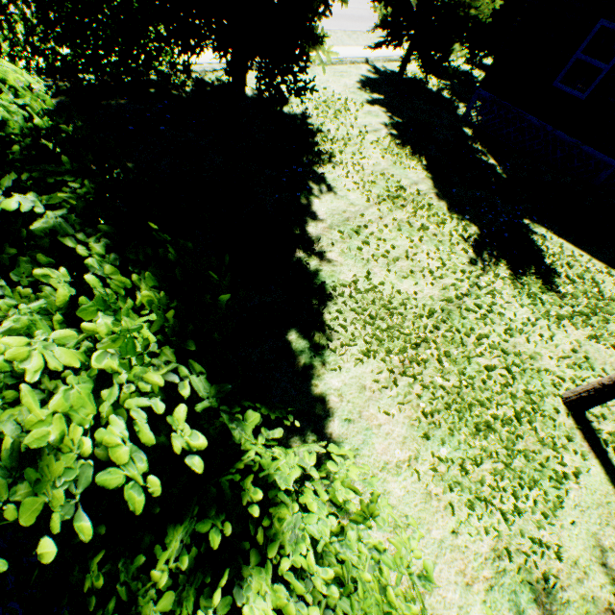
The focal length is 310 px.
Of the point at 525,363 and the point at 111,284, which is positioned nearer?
the point at 111,284

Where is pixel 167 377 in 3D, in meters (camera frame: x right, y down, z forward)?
(-0.54, 0.27, 1.19)

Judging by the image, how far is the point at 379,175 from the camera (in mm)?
7699

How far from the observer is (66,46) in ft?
18.5

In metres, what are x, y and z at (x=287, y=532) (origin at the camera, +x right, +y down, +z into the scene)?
(-0.09, 1.01, 1.38)

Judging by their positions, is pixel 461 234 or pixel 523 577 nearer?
pixel 523 577

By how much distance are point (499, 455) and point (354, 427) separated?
6.42ft

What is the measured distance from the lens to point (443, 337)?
16.4 feet

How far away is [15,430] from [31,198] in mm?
964

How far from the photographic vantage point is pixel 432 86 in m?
13.6

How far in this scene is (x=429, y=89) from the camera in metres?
13.2

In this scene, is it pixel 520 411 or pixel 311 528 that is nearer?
pixel 311 528

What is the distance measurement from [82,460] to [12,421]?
12.4 inches

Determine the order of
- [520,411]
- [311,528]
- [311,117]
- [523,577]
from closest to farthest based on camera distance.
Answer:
[311,528] < [523,577] < [520,411] < [311,117]

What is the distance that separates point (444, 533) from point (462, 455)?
3.07 ft

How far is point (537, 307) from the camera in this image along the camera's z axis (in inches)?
234

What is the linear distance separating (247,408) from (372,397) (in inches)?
64.3

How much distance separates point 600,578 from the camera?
135 inches

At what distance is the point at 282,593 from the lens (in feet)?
4.12

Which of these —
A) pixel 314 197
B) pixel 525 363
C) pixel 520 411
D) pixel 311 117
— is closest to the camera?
pixel 520 411

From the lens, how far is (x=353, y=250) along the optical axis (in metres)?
5.76

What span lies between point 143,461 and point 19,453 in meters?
0.40

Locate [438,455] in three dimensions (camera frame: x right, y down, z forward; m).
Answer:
(1.60, 1.82, 3.76)
